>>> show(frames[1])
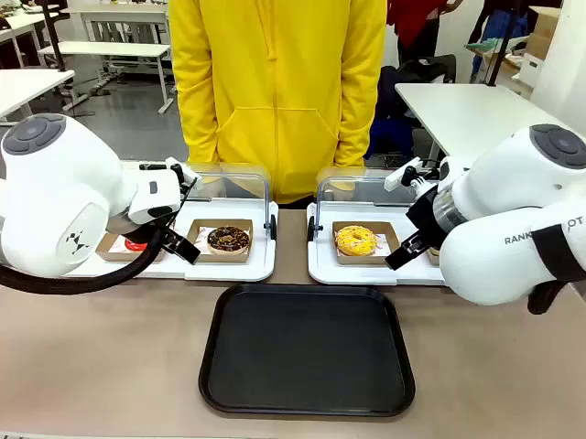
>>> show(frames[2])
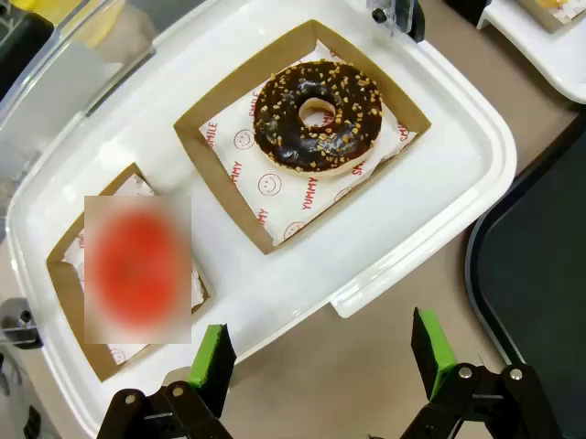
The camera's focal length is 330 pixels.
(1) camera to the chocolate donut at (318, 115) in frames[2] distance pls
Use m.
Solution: 0.236
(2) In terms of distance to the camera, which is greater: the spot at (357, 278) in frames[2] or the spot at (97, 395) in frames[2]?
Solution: spot at (97, 395) in frames[2]
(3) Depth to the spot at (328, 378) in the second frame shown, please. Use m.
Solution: 0.228
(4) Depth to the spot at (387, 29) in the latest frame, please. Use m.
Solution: 0.225
